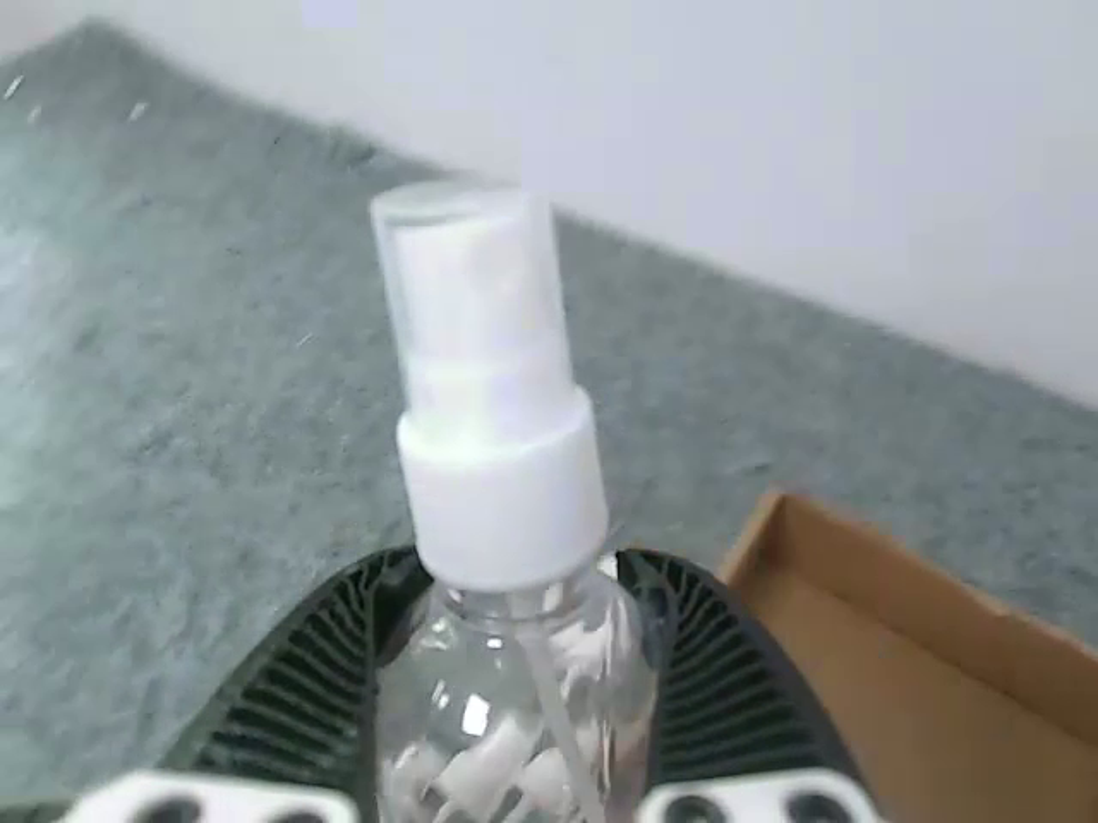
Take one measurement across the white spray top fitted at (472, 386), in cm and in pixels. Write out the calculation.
Physical span ≈ 2.1 cm
Opposite edges: (405, 396), (569, 372)
Apparent span = √((569 - 405)² + (396 - 372)²) = 166 px
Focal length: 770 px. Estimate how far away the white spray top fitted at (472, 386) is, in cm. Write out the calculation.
Depth = focal length · physical span / apparent span = 770 · 2.1 / 166 = 9.7 cm
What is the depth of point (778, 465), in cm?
45.4
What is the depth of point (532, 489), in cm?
10.0
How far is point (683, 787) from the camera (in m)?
0.078
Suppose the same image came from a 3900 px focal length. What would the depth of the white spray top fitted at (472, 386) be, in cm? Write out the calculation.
Depth = focal length · physical span / apparent span = 3900 · 2.1 / 166 = 49.3 cm
